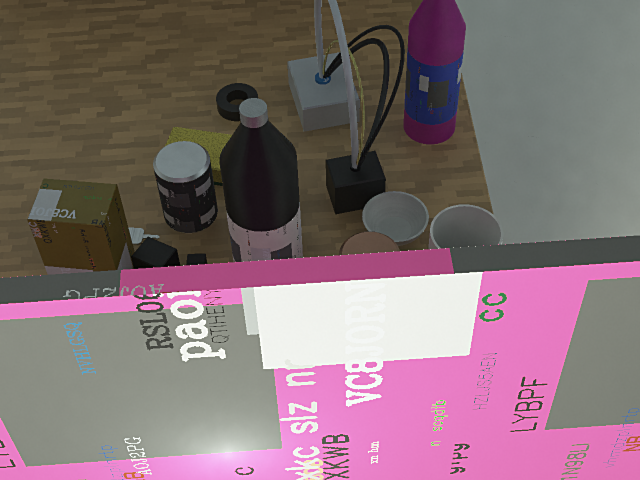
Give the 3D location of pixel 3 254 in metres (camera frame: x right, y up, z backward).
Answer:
(-0.425, -0.019, -1.399)

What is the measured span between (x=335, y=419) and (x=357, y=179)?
0.67 m

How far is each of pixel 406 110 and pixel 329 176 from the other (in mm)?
169

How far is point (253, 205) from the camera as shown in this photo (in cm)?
117.7

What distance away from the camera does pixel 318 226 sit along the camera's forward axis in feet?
4.65

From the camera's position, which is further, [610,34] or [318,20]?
[610,34]

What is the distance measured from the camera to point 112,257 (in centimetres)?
126.5

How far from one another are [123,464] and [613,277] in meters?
0.39

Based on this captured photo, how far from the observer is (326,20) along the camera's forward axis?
5.546 ft

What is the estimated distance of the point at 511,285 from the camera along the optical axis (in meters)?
0.64

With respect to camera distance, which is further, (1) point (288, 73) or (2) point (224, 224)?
(1) point (288, 73)

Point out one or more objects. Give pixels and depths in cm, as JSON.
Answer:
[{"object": "bowl", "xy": [396, 216], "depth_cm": 141.9}, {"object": "can", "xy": [186, 186], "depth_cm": 133.7}]

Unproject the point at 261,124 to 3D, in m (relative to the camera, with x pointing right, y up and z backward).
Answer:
(-0.063, 0.124, -1.121)

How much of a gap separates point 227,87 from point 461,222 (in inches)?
17.75

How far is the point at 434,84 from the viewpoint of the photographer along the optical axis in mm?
1419

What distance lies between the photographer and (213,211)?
1.41 m

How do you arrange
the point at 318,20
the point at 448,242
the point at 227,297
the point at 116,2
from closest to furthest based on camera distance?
the point at 227,297 → the point at 448,242 → the point at 318,20 → the point at 116,2

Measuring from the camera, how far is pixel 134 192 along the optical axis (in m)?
1.46
